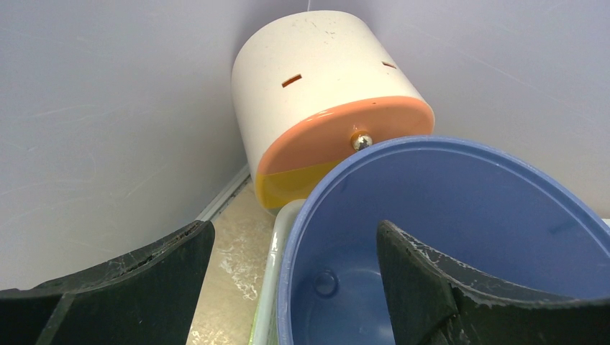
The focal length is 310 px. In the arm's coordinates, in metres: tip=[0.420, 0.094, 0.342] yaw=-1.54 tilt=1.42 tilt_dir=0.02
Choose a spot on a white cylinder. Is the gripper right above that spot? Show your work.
White cylinder: at (324, 93)
Going straight down, the gripper lands at: (288, 253)
Offset right in the image ≈ 0.029 m
Offset up in the image ≈ 0.172 m
Image right, in the arm's axes = (cos(yaw), sin(yaw)) = (cos(-1.54), sin(-1.54)) = (0.031, -1.000)
Image up, in the arm's axes = (-sin(yaw), cos(yaw)) = (1.000, 0.031)
Move = offset right * image right + offset up * image up = 0.029 * (0.031, -1.000) + 0.172 * (1.000, 0.031) = (0.173, -0.024) m
Goal = tip + move = (0.420, 0.094) + (0.173, -0.024) = (0.593, 0.070) m
Distance to move = sqrt(0.173^2 + (-0.024)^2) = 0.175 m
Lined up (within 0.02 m)? 0.175 >= 0.02, so no
